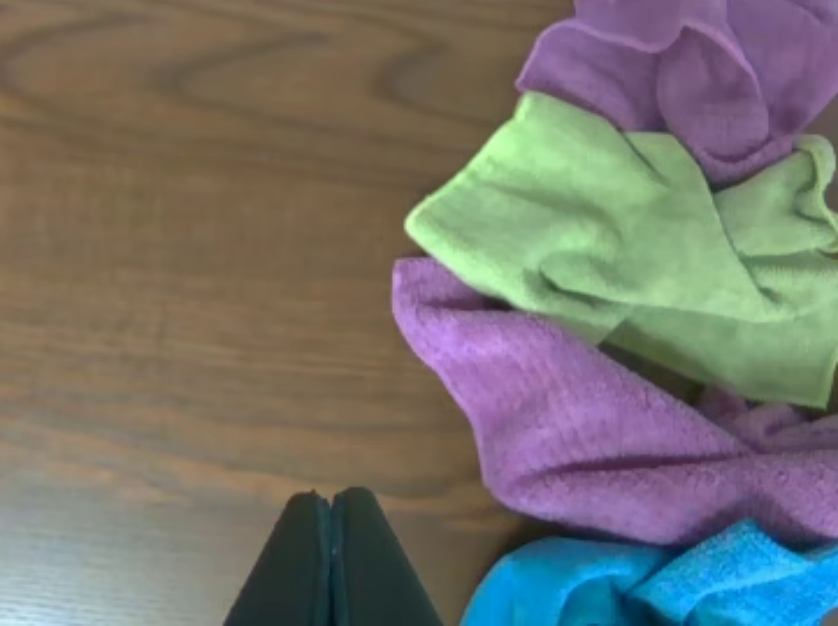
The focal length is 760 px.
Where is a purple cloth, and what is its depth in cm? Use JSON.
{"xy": [706, 52], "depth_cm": 41.9}
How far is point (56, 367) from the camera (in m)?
0.433
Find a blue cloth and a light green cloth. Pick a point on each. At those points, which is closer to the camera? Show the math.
Blue cloth: pixel (597, 617), depth ~ 36.7 cm
Light green cloth: pixel (583, 226), depth ~ 41.4 cm
Depths: 36.7 < 41.4
Closer: blue cloth
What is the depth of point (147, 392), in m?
0.431
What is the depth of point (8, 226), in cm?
44.7
